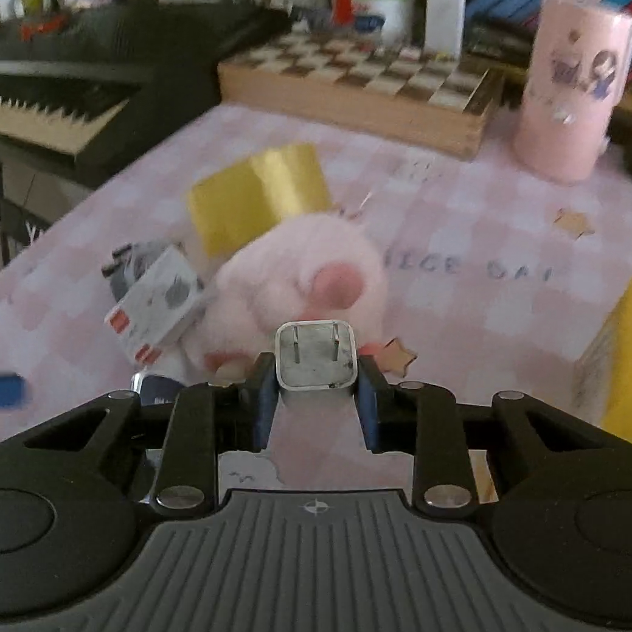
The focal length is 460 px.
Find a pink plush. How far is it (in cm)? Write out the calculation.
Position in the image: (314, 266)
Edges: (209, 302), (384, 275)
Span in the image = sqrt((384 - 209)**2 + (302 - 275)**2) = 177 px
True span ~ 8.3 cm
Depth = focal length * true span / span in the image = 460 * 8.3 / 177 = 21.6 cm
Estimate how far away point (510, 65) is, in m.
0.469
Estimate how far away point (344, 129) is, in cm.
43.2
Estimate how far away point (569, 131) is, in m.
0.332
